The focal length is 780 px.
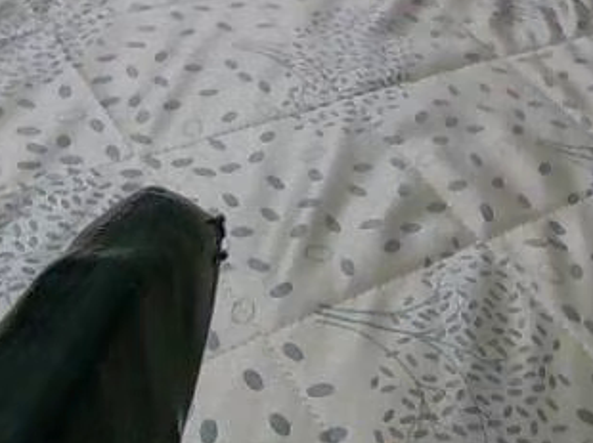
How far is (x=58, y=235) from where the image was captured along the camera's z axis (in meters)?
0.295

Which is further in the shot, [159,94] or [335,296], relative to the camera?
[159,94]

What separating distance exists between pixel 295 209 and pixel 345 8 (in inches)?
6.12

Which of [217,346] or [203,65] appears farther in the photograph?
[203,65]

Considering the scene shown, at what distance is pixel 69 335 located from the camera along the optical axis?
6.9 cm

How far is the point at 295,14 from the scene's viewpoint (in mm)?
411

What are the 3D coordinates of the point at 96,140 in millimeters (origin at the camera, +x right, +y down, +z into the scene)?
(-80, -33, 331)

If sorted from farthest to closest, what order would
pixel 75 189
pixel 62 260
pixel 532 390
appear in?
pixel 75 189
pixel 532 390
pixel 62 260

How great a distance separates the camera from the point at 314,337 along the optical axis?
0.897 feet

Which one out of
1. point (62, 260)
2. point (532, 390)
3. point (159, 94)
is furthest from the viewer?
point (159, 94)

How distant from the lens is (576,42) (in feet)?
1.399

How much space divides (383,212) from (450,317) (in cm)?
5.6

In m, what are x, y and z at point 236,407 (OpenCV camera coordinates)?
(-0.018, 0.058, 0.253)

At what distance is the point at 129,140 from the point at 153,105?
0.024 meters

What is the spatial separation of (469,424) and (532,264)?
3.19 inches

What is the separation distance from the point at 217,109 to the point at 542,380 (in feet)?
0.591

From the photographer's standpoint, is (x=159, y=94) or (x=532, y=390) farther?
(x=159, y=94)

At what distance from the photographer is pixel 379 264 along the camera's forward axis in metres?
0.298

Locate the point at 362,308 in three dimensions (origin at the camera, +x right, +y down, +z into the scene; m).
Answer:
(0.024, 0.031, 0.283)

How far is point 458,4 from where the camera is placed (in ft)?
1.439

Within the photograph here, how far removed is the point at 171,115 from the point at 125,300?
0.279 meters

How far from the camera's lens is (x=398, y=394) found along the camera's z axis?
26.0 centimetres

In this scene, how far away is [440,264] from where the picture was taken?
0.301 metres
